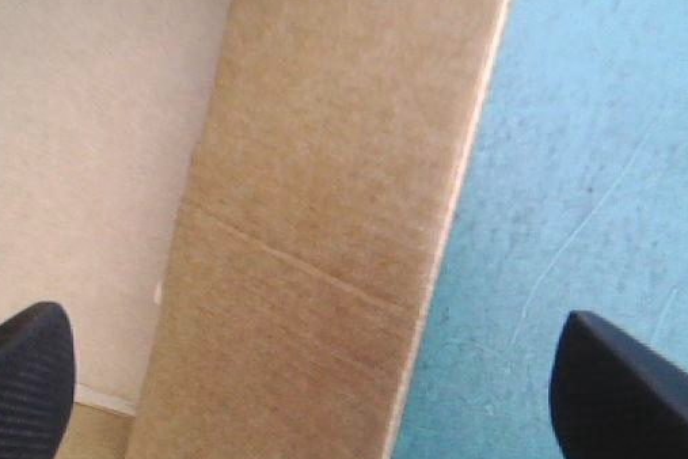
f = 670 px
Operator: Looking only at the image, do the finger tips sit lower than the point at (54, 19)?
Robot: yes
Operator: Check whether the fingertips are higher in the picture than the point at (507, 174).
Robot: no
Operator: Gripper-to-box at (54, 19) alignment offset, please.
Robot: left: 10.7 cm, up: 3.5 cm
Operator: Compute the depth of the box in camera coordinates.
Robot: roughly 28.1 cm
